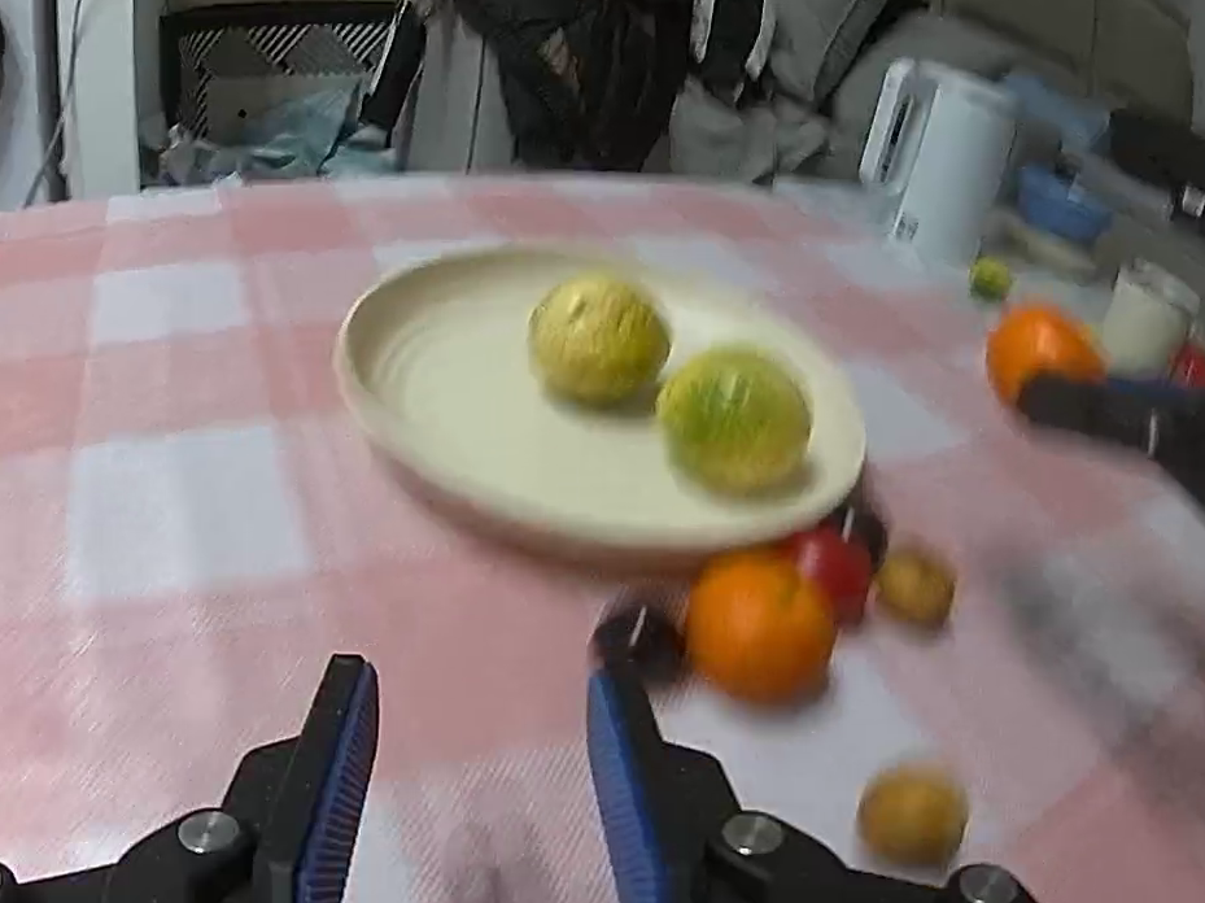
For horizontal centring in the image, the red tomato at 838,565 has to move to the left.
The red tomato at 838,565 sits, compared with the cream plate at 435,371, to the right in the photo.
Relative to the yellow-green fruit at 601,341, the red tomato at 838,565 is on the right in the image.
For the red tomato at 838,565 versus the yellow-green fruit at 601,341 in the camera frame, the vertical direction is down.
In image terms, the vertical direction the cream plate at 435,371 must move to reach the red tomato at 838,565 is down.
